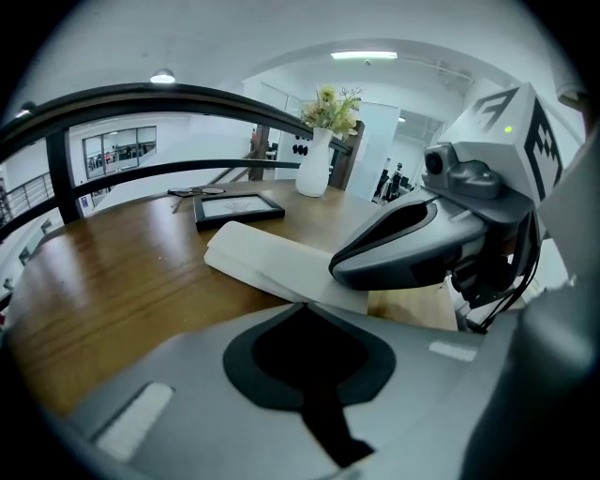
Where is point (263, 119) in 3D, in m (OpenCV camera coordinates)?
(-0.142, -0.448, 0.433)

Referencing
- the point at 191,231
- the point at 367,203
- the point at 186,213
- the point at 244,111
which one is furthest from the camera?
the point at 367,203

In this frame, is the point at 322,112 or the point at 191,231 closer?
the point at 191,231

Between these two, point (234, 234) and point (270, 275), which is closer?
point (270, 275)

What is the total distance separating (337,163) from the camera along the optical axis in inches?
45.20

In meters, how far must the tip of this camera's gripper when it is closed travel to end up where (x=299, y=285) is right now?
0.019

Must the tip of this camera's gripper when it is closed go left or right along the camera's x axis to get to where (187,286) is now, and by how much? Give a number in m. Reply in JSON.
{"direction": "left", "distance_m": 0.114}

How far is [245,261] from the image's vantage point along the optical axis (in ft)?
0.446

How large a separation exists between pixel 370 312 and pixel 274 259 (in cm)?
11.3

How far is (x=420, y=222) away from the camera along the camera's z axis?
74 millimetres

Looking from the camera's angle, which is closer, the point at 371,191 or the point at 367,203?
the point at 367,203

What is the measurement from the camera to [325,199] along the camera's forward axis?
17.47 inches

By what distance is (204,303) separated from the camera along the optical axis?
100mm

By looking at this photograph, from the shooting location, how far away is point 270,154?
3.611m

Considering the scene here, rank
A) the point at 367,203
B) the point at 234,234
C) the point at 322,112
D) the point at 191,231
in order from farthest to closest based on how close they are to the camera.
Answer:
the point at 367,203 → the point at 322,112 → the point at 191,231 → the point at 234,234

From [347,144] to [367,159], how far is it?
2.132 m

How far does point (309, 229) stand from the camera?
0.820 ft

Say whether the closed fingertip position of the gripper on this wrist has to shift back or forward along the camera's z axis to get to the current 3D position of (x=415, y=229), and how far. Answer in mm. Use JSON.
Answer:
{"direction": "back", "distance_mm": 37}

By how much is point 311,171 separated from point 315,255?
0.326 m

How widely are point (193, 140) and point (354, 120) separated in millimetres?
1949

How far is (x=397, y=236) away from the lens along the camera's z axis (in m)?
0.080

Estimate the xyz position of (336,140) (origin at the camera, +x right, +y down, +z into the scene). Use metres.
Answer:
(0.243, -0.679, 0.853)

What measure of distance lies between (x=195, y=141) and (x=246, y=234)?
81.50 inches

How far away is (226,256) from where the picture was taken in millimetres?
136

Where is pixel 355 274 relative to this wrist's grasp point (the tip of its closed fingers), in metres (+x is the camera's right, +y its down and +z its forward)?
(0.027, -0.029, -0.024)

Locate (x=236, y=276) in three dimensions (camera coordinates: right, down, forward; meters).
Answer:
(-0.064, 0.039, 0.129)

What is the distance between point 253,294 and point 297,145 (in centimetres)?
426.8
